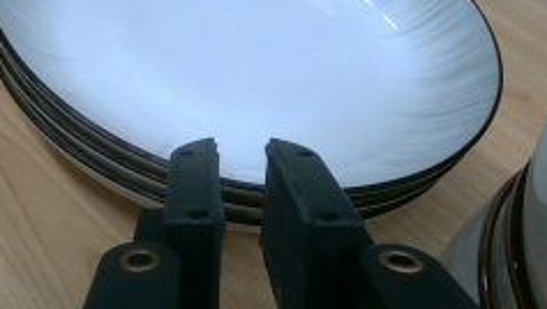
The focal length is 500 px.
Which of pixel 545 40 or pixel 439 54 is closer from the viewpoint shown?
pixel 439 54

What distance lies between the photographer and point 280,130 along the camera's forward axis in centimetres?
18.8

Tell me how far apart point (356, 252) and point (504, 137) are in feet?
0.635

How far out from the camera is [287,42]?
21.9cm

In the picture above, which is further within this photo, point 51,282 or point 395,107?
point 395,107

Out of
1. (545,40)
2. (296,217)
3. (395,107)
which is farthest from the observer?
(545,40)

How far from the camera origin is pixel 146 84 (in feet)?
0.596

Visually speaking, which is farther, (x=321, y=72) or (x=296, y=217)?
(x=321, y=72)

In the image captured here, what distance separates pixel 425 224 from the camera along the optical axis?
7.75 inches

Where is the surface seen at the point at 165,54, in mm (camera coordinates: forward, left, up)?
(194, 43, 40)

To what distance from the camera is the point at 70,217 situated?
0.492ft

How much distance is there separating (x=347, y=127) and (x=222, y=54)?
0.058 meters

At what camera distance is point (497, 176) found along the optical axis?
0.227m

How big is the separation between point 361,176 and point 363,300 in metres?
0.103

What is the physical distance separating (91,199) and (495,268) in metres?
0.115

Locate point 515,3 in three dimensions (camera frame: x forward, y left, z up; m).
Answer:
(0.346, -0.150, 0.095)

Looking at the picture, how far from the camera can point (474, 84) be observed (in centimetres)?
19.1

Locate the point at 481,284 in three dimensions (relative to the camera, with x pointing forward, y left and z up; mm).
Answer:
(103, -39, -25)

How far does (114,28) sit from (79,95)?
4.2 centimetres

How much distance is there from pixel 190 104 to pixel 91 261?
0.069 meters

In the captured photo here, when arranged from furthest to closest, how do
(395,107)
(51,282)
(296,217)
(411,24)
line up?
(411,24) > (395,107) > (51,282) > (296,217)

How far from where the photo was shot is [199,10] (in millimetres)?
215

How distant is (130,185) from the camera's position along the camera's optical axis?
12.1 centimetres
